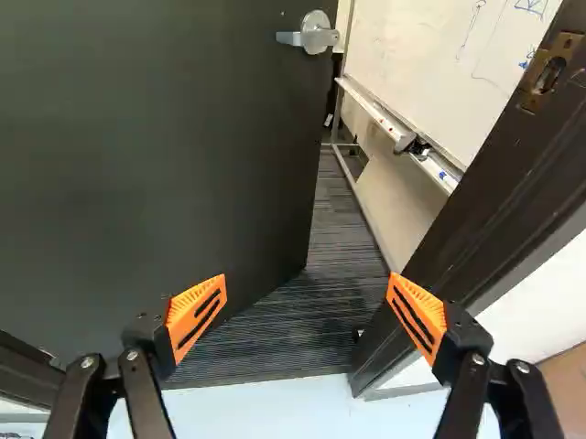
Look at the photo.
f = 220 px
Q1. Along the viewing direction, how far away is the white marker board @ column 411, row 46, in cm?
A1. 87.0 cm.

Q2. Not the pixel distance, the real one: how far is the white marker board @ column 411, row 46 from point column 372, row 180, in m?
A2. 0.751 m.

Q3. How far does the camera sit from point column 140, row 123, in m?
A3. 0.398 m.

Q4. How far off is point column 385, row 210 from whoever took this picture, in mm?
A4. 1317 mm.

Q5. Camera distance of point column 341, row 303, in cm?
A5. 108.0 cm.

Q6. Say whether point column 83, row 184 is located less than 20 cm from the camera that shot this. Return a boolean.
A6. False

